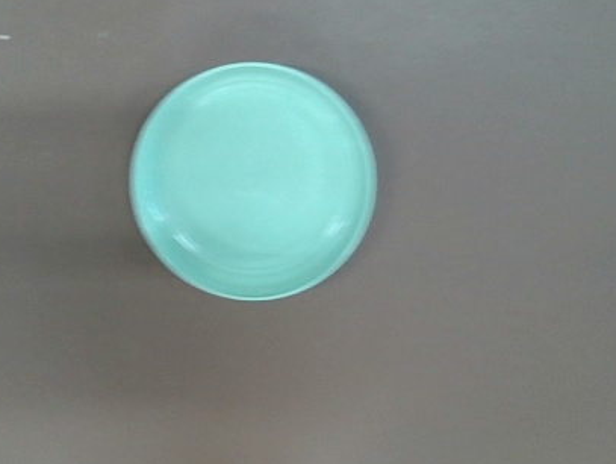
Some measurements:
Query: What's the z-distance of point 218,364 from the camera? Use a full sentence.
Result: The distance between the lens and point 218,364 is 556 mm.
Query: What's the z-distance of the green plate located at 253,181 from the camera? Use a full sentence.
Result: The distance between the lens and the green plate located at 253,181 is 503 mm.
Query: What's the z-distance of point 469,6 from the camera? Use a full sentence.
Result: The distance between the lens and point 469,6 is 476 mm.
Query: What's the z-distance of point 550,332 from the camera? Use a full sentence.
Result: The distance between the lens and point 550,332 is 560 mm.
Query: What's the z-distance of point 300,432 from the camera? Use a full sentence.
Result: The distance between the lens and point 300,432 is 582 mm.
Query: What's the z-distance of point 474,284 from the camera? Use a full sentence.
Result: The distance between the lens and point 474,284 is 543 mm.
